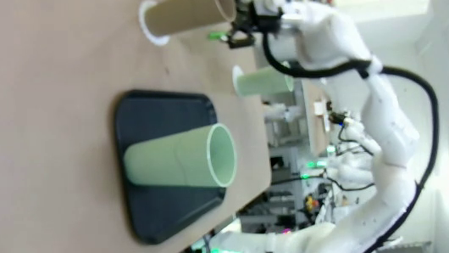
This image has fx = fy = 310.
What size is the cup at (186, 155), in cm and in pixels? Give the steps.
True size ~ 17.2 cm
Opposite edges: (124, 155), (235, 155)
Size in pixels = 235 - 124 = 111 px
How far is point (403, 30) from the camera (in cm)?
325.2
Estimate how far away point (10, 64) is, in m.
0.312
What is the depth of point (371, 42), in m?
3.643
